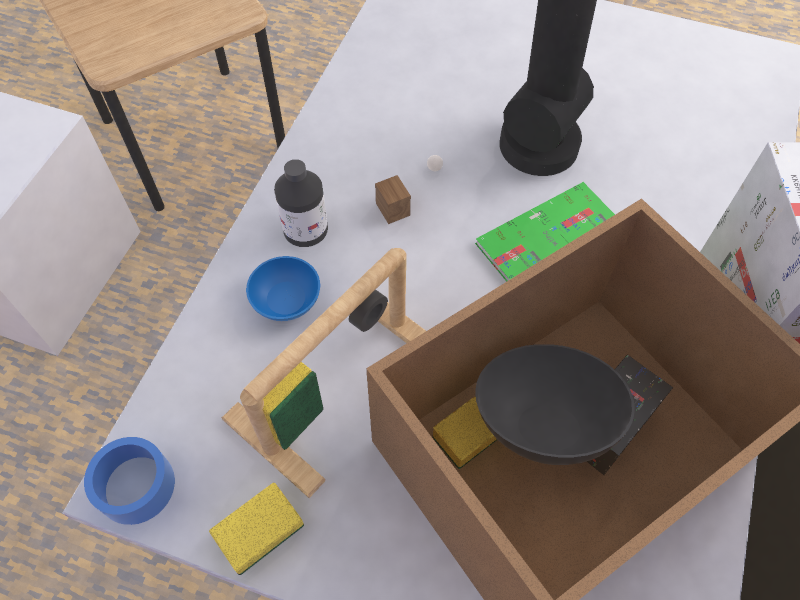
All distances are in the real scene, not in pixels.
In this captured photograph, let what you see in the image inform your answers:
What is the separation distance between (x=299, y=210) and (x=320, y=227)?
0.210ft

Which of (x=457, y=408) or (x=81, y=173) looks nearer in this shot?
(x=457, y=408)

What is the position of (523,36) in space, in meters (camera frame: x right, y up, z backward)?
(0.228, 0.487, -1.374)

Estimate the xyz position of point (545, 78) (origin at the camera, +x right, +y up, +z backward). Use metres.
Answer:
(0.209, 0.318, -1.067)

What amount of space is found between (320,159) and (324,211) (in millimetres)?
157

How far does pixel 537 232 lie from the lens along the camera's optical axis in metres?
1.130

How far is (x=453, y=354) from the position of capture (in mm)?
877

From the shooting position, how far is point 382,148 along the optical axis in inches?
48.52

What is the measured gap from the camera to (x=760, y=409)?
89.3 cm

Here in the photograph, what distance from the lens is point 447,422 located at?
0.945 metres

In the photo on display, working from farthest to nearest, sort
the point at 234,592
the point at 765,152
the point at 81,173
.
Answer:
the point at 81,173 > the point at 234,592 > the point at 765,152

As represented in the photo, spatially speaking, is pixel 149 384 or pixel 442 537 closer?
pixel 442 537

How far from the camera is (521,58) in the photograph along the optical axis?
134.4cm

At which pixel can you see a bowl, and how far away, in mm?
[283,288], 1088 mm

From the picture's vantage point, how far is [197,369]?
102.5 centimetres

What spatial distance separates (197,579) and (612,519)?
970 mm

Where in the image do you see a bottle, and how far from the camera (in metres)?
(301, 205), 1.045 metres

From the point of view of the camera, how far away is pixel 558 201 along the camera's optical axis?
3.807 ft

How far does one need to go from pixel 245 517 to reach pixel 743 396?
62.3cm
